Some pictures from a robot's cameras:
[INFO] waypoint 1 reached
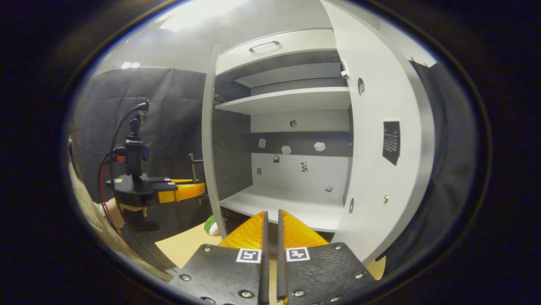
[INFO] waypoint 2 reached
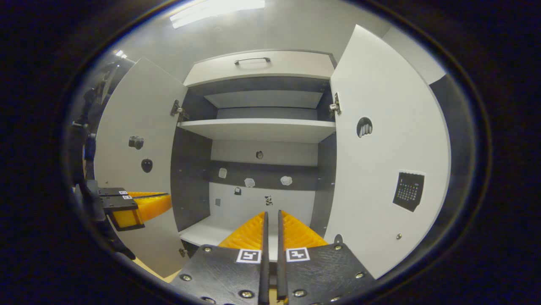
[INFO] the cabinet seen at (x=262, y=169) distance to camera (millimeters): 582
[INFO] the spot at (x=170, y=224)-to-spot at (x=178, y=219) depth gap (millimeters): 56
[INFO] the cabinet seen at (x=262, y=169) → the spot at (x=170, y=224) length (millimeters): 452
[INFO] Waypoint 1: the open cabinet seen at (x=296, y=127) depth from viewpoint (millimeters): 621
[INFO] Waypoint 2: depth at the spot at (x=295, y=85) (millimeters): 395
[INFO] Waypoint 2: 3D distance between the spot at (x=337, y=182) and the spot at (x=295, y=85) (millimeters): 360
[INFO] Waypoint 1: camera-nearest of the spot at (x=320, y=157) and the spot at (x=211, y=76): spot at (x=211, y=76)
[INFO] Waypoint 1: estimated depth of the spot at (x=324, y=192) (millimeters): 590
